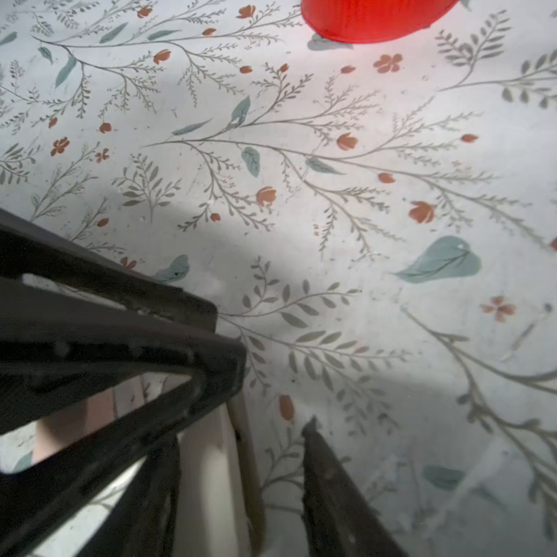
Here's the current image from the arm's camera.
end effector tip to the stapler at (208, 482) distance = 0.02 m
